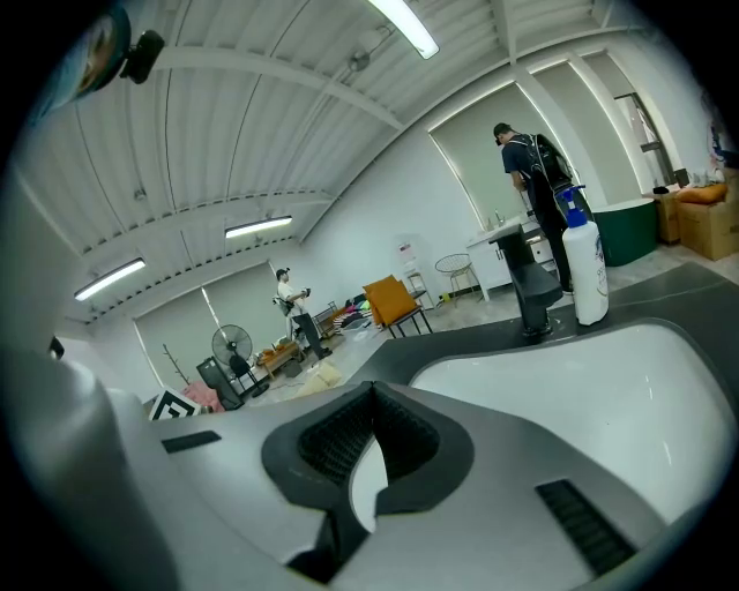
From the lens, the surface at (393, 159) is about 2.49 m away.
Given the surface at (477, 305) and the surface at (424, 214), the farther one from the lens is the surface at (424, 214).
Between the surface at (378, 338) and the surface at (353, 372), the greater distance from the camera belongs to the surface at (378, 338).
Of the two, the surface at (487, 172) and the surface at (333, 172), the one nearest the camera is the surface at (487, 172).
